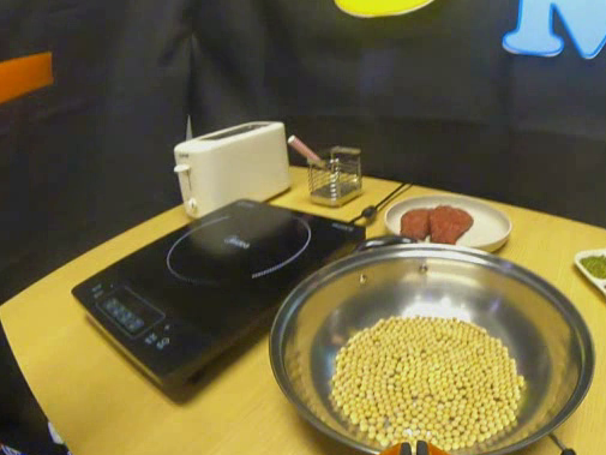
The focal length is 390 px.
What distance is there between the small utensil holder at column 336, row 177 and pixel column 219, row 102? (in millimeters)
529 millimeters.
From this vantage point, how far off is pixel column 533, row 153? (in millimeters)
645 millimeters.
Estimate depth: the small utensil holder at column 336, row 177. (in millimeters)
725 millimeters.
